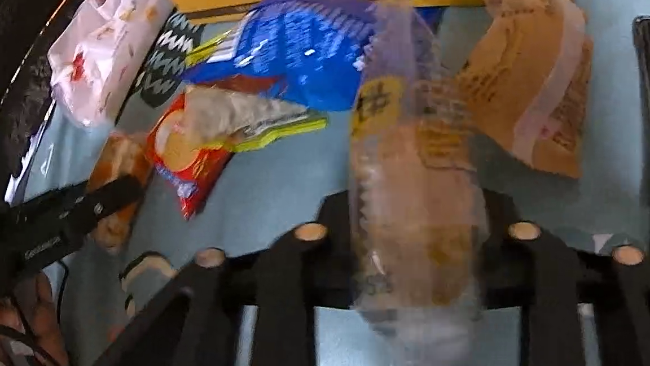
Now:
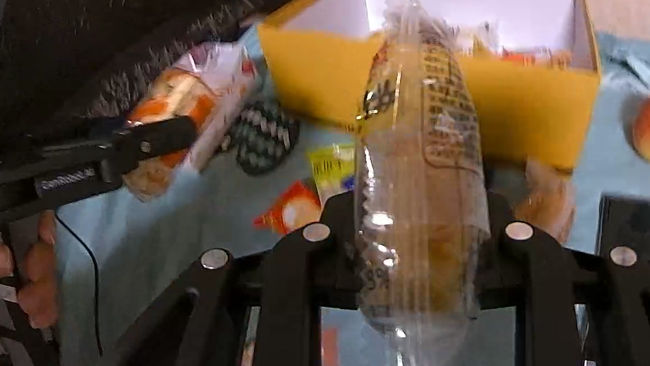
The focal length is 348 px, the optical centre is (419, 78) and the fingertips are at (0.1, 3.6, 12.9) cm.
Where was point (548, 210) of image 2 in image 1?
[530, 39]
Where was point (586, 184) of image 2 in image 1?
[602, 6]
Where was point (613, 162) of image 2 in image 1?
out of view
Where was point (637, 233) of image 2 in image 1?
out of view
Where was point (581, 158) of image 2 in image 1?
out of view
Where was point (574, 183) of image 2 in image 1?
[579, 3]
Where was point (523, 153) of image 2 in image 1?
out of view
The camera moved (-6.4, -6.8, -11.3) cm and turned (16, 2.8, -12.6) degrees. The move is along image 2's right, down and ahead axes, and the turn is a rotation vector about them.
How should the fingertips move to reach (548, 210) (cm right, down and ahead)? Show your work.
Match in image 1: (530, 39)
Lens distortion: too large to triangulate
Depth by eye ≈ 23.3 cm
Right of the camera ≈ 9.6 cm
Down from the camera ≈ 9.8 cm
From the fingertips = (right, down, depth) - fingertips = (9.6, 9.8, 23.3) - (0.1, 3.6, 12.9) = (9.5, 6.2, 10.4) cm
Is that point where the fingertips would close? no
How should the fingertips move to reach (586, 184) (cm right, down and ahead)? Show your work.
Match in image 1: (602, 6)
Lens distortion: too large to triangulate
Depth by eye ≈ 28.6 cm
Right of the camera ≈ 15.6 cm
Down from the camera ≈ 9.9 cm
From the fingertips = (right, down, depth) - fingertips = (15.6, 9.9, 28.6) - (0.1, 3.6, 12.9) = (15.5, 6.3, 15.7) cm
Is that point where the fingertips would close? no
